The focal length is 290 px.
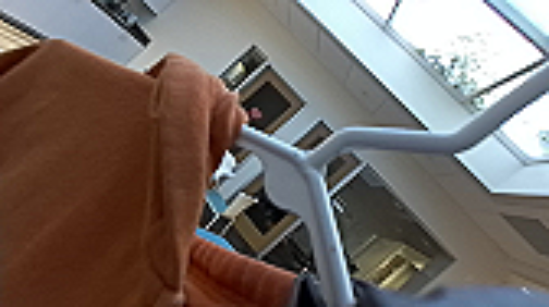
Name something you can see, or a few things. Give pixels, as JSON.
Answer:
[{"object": "orange fabric", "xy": [99, 181]}]

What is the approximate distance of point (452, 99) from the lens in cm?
335.4

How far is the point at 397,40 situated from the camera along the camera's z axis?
347.7cm

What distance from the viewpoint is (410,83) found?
340.2 cm

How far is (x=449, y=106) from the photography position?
3345 millimetres

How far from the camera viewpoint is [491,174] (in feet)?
10.450

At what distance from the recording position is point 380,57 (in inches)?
136.40

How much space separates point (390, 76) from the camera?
3.423 metres
